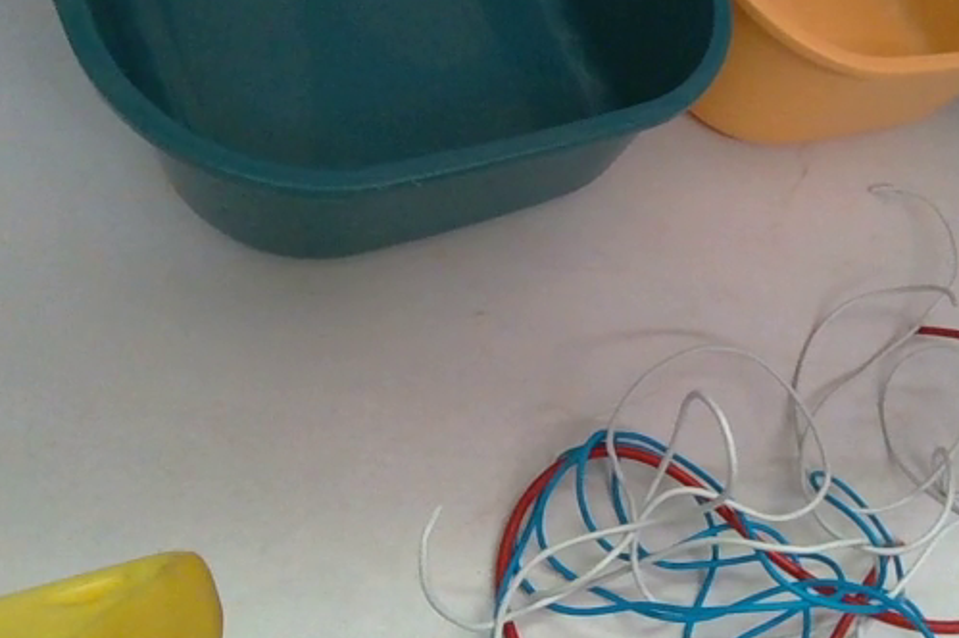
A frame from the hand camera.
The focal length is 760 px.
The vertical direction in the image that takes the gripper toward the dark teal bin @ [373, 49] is up.
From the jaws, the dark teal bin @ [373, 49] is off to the left as seen in the photo.
